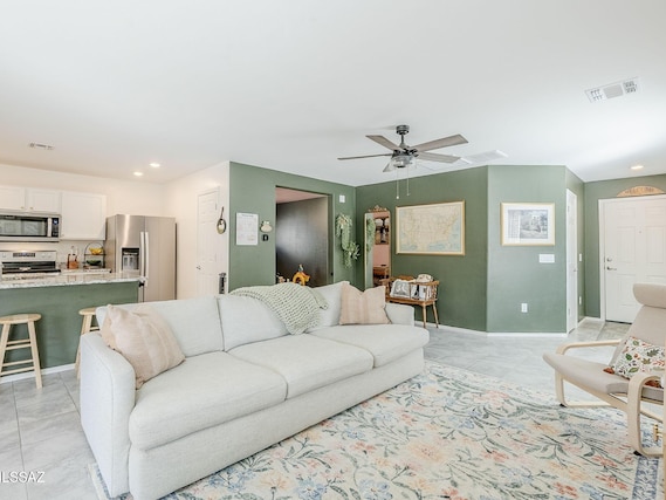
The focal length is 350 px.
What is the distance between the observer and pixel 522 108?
3065 millimetres

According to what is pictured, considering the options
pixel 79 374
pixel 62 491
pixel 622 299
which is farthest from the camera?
pixel 622 299

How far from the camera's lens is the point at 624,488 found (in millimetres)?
1848

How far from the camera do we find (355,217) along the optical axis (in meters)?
6.72

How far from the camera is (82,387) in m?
2.19

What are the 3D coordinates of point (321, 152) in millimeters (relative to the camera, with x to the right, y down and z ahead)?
(-156, -1213, 4353)

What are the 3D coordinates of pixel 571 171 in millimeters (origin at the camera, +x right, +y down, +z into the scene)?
(3594, -1183, 5443)

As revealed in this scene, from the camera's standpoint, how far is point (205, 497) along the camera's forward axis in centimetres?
172

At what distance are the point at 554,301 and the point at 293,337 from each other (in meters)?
4.06

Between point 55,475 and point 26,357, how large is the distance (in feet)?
6.57

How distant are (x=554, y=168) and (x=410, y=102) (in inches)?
130

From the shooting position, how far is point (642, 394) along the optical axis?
2.11 metres

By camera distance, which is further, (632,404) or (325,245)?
(325,245)

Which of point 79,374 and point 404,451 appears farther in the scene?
point 79,374

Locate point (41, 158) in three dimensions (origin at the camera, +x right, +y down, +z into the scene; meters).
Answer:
(-3.86, -1.21, 4.43)

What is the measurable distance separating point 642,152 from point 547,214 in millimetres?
1209

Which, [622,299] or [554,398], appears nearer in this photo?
[554,398]

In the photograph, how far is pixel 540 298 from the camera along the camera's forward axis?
510 centimetres

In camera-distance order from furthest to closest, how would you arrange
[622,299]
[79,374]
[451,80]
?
[622,299], [79,374], [451,80]

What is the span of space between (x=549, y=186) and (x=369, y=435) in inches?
176

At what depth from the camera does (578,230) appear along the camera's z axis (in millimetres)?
6026

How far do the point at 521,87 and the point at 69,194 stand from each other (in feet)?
19.3

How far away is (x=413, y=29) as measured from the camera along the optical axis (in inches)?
76.8
